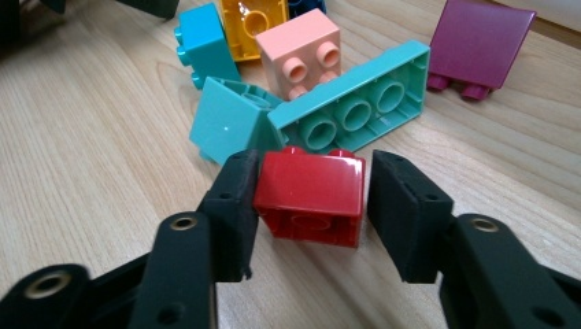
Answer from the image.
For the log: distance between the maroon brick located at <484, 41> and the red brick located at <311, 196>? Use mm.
98 mm
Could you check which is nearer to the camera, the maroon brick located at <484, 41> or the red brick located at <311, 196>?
the red brick
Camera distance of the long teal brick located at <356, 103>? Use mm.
110 mm
